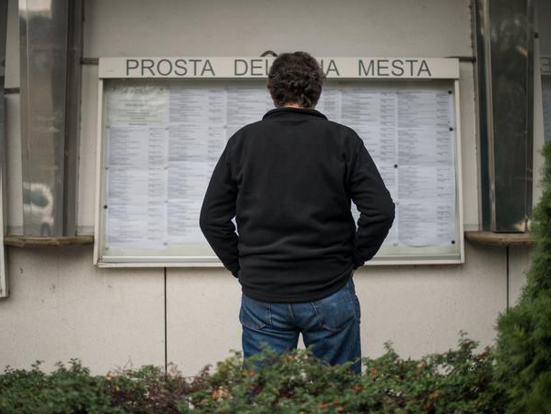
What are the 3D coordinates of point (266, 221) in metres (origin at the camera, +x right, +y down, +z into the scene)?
(-0.03, 0.06, 3.30)

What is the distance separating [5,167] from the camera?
5.49 m

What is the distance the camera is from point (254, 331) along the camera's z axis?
338cm

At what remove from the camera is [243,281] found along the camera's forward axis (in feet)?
11.2

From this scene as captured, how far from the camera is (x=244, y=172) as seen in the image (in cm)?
334

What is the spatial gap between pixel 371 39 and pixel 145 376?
3190 millimetres

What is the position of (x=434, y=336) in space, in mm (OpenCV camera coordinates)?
(1039, 846, 5576)

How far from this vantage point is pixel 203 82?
17.9 ft

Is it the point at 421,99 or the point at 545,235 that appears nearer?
the point at 545,235

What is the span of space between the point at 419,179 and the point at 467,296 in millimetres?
833

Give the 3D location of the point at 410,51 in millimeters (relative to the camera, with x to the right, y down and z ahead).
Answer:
(874, -1001, 5507)

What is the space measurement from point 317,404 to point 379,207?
967mm

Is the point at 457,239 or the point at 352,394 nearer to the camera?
the point at 352,394

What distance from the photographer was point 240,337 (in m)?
5.58

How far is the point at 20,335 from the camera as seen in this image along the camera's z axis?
18.2 feet

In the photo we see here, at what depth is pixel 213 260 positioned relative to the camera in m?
5.42

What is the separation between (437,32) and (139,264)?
7.98 ft

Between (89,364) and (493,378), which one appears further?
(89,364)

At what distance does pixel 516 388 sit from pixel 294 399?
708 millimetres

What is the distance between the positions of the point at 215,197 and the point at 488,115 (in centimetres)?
249

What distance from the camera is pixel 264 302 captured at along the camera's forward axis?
11.0 feet
